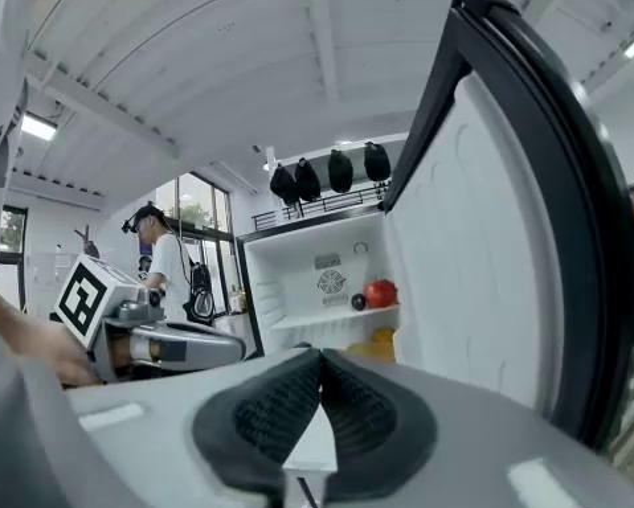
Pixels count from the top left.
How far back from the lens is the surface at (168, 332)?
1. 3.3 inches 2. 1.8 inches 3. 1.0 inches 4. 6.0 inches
4.
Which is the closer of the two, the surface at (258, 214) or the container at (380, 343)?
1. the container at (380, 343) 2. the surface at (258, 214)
1.
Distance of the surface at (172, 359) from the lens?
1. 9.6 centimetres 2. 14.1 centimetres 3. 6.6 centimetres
2.
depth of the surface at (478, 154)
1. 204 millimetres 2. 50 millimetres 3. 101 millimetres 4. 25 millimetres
3.
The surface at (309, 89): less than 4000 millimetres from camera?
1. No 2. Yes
2.
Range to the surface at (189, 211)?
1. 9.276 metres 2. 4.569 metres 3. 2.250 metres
2.
